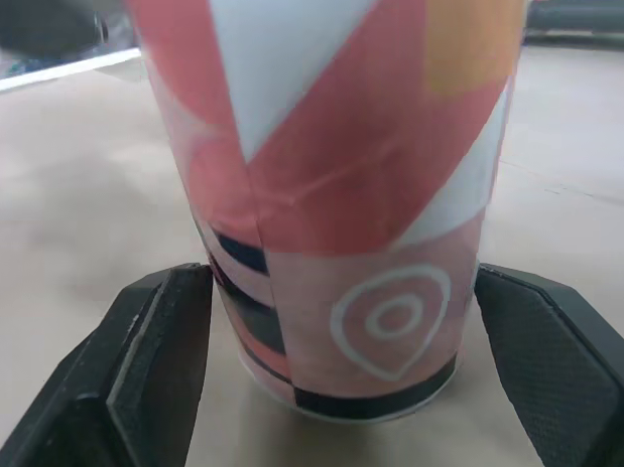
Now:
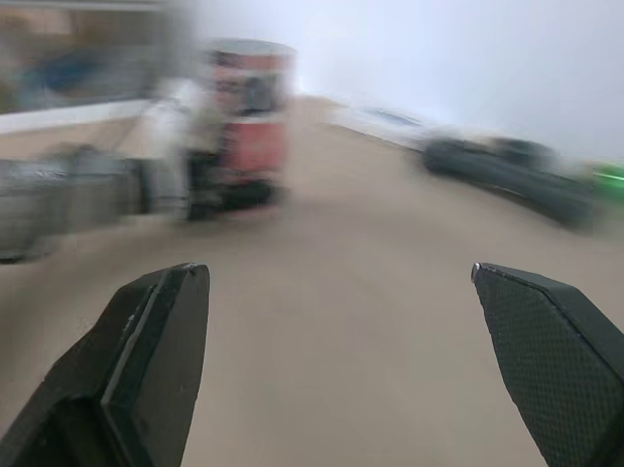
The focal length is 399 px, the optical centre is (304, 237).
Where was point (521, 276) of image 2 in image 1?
on the gripper
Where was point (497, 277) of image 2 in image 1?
on the gripper
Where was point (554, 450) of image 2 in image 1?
on the gripper
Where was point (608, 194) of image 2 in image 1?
out of view
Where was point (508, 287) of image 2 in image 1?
on the gripper
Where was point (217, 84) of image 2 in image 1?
out of view
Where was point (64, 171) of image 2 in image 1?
moved
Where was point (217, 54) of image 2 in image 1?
out of view
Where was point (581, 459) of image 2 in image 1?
on the gripper
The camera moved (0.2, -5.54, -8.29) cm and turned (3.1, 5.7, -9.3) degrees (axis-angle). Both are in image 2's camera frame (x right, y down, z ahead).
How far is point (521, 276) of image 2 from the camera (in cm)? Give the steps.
Same point in image 1: it moves with the camera, so can't triangulate
Depth by eye ~ 8.3 cm
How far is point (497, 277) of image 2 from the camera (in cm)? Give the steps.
Same point in image 1: it moves with the camera, so can't triangulate
Depth by eye ~ 9.1 cm
